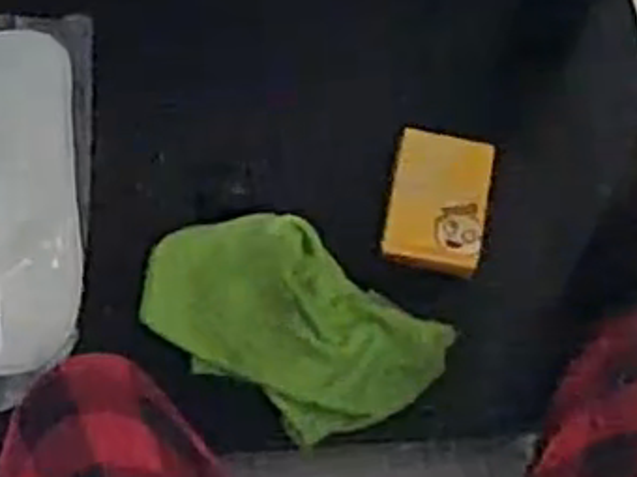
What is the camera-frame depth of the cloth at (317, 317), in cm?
79.5
